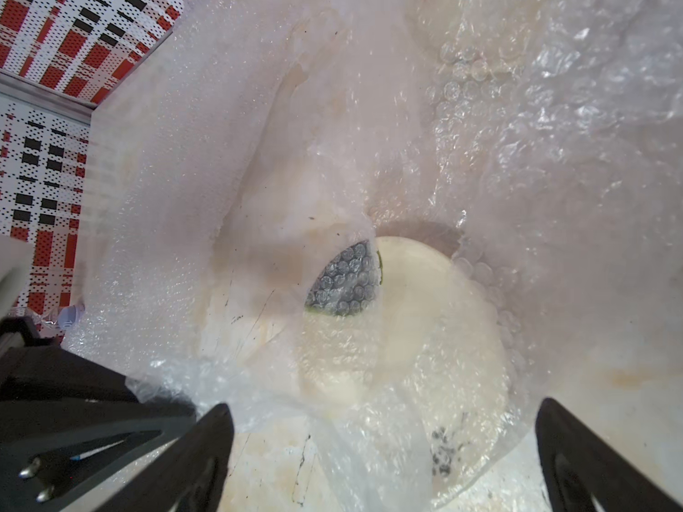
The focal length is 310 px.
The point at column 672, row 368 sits 0.123 meters from the camera.
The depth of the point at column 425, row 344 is 0.188 meters.
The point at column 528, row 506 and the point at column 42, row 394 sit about 0.255 meters from each other.
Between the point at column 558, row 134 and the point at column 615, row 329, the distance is 0.103 meters.
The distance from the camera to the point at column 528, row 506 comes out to 0.152 meters.
